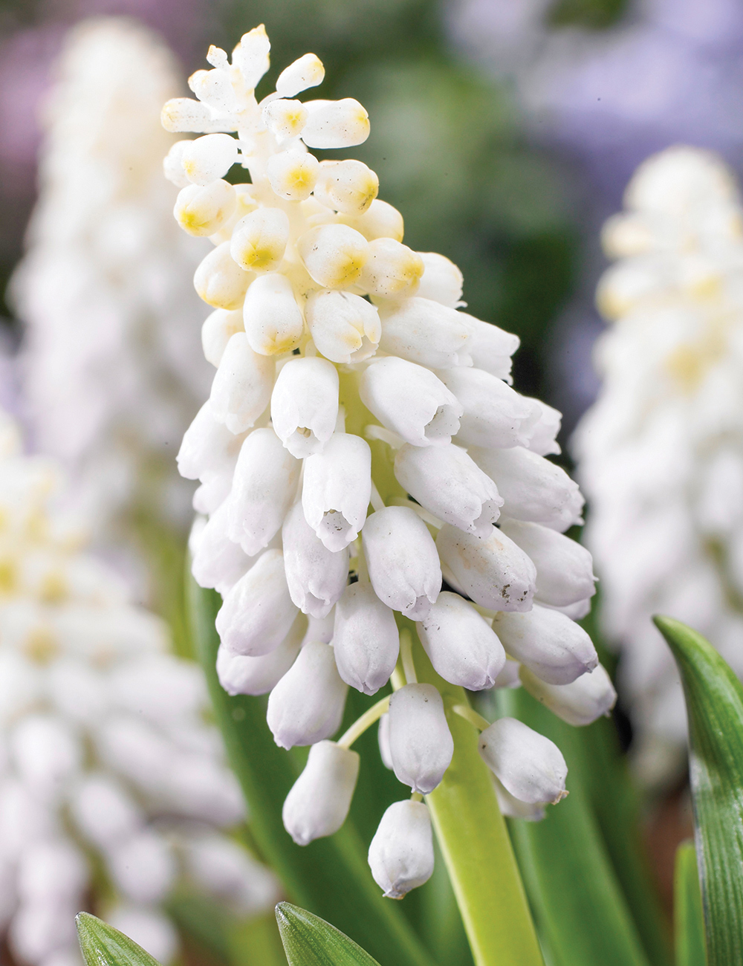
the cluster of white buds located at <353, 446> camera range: 9.1 centimeters.
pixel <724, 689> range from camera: 9.8 centimeters.
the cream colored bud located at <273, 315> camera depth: 9.0 centimeters.
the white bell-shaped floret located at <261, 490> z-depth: 9.1 centimeters.
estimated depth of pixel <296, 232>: 9.5 centimeters.
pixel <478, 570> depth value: 9.3 centimeters.
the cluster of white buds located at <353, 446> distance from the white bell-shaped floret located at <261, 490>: 0.6 centimeters.
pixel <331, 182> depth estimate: 9.2 centimeters.
